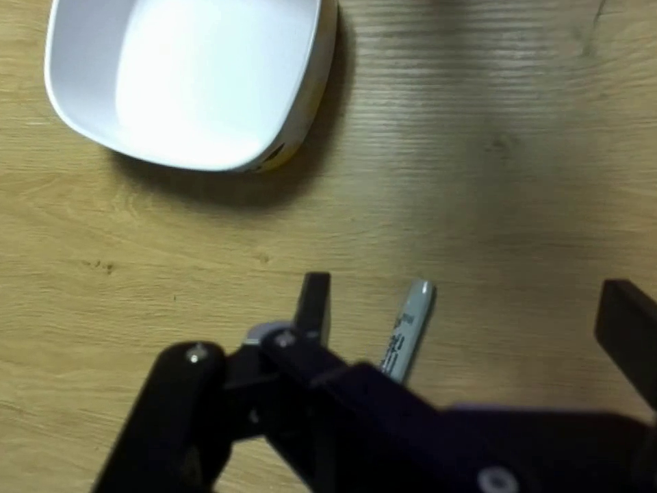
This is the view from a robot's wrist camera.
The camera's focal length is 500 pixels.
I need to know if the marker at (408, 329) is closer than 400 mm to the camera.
Yes.
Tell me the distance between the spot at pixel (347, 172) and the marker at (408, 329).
115 mm.
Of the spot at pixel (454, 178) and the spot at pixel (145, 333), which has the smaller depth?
The spot at pixel (454, 178).
